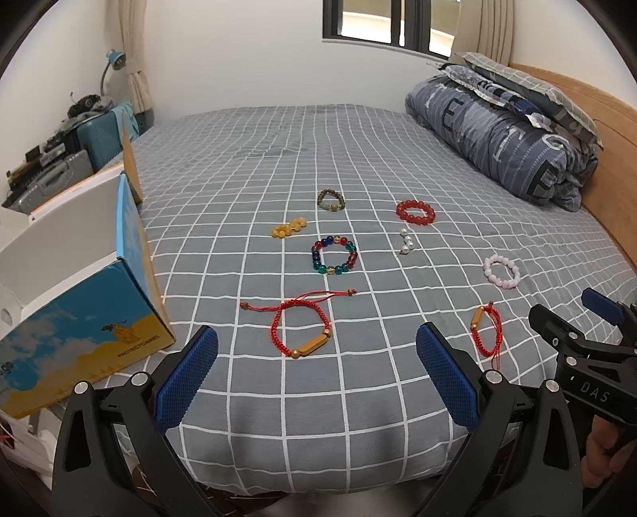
Input: Please compute the straight-line distance between the spot at pixel column 274, row 348 and the spot at pixel column 337, row 453.
(a) 11.2 centimeters
(b) 4.6 centimeters
(c) 7.2 centimeters
Output: a
Input: 100 centimeters: is the spot at pixel column 371, row 139 farther than that from the camera?
(a) No
(b) Yes
Output: a
Input: Work out which of the spot at pixel column 308, row 424 and the spot at pixel column 252, row 319 is closer to the camera.
(a) the spot at pixel column 252, row 319
(b) the spot at pixel column 308, row 424
Output: b
Input: How much distance separates the camera from the spot at pixel column 414, row 284?
(a) 57.7 centimeters
(b) 13.7 centimeters
(c) 28.1 centimeters
(d) 118.6 centimeters
Output: c
Input: need distance the spot at pixel column 308, row 424 to the spot at pixel column 252, row 319
(a) 5.6 centimeters
(b) 55.4 centimeters
(c) 25.8 centimeters
(d) 12.0 centimeters
Output: d
Input: What's the z-distance of the spot at pixel column 285, row 193 from the camera?
(a) 86.9 centimeters
(b) 45.5 centimeters
Output: b
Input: Give the 3D distance separating the spot at pixel column 371, row 139 and the spot at pixel column 285, row 193.
(a) 174.9 centimeters
(b) 120.2 centimeters
(c) 56.8 centimeters
(d) 82.7 centimeters
Output: c
Input: Which is more close to camera, the spot at pixel column 274, row 348 or the spot at pixel column 337, row 453?
(a) the spot at pixel column 274, row 348
(b) the spot at pixel column 337, row 453
Output: b
